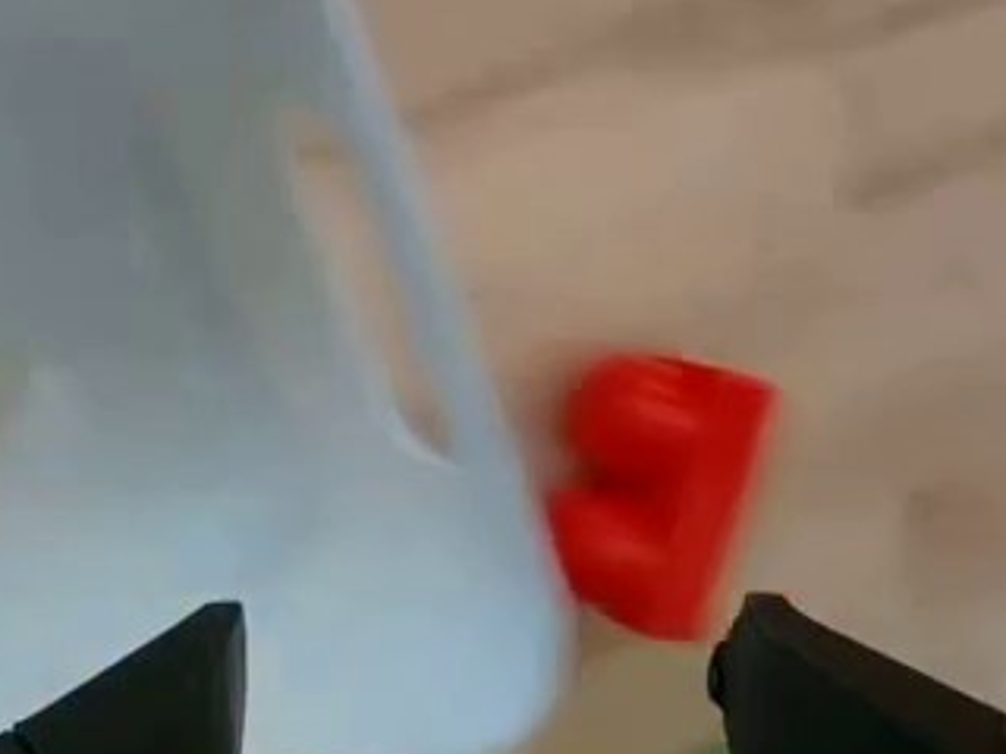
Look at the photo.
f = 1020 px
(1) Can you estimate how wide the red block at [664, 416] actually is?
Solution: 4 cm
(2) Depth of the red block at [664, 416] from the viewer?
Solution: 22 cm
